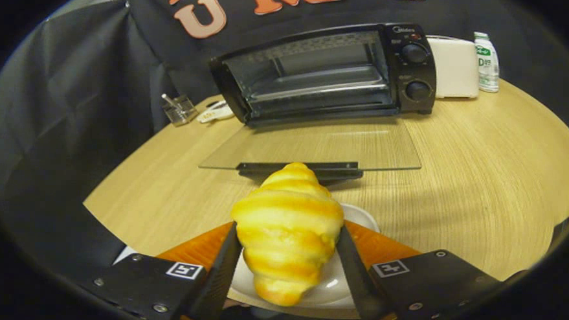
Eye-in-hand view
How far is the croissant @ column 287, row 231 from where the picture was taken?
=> 4.2 inches
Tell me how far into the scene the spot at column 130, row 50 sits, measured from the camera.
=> 24.5 inches
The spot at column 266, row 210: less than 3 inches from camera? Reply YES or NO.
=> NO
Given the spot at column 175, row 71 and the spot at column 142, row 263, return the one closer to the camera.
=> The spot at column 142, row 263
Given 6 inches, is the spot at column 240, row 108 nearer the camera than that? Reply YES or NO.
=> NO
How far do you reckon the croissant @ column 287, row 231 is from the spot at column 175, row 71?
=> 44.0 inches
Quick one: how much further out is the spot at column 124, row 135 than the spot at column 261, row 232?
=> 24.5 inches
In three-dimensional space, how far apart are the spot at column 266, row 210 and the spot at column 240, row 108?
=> 11.8 inches
